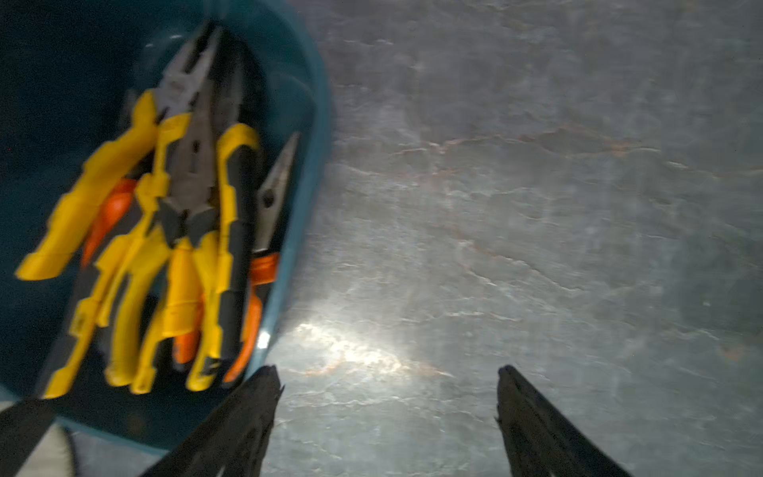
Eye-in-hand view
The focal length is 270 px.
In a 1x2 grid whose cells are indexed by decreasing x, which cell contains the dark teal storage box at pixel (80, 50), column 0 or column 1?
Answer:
column 1
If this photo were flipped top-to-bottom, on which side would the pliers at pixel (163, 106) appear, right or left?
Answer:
left
